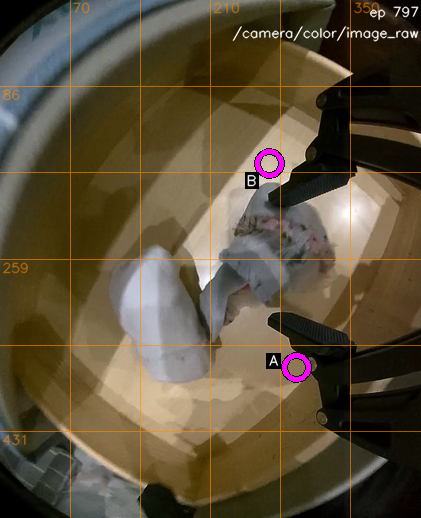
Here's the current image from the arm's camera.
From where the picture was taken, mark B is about 14.8 centimeters away.
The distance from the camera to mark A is 14.4 centimeters.
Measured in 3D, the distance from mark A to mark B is 17.3 centimeters.
